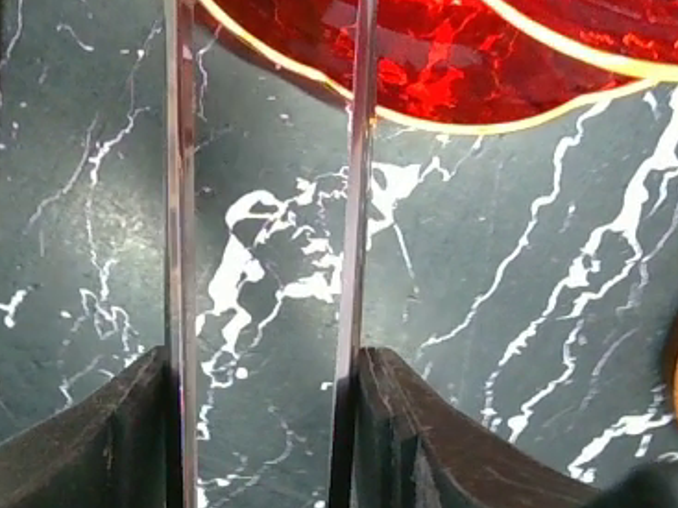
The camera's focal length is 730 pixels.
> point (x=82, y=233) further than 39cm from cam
No
